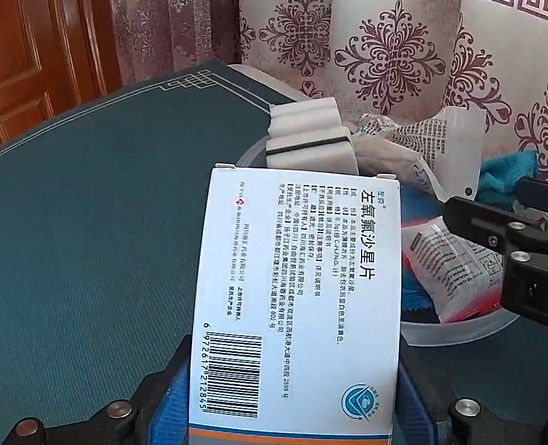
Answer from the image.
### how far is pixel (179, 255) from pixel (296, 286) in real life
around 14.7 centimetres

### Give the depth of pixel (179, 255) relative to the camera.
around 22.7 centimetres

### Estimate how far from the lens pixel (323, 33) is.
around 46.7 centimetres

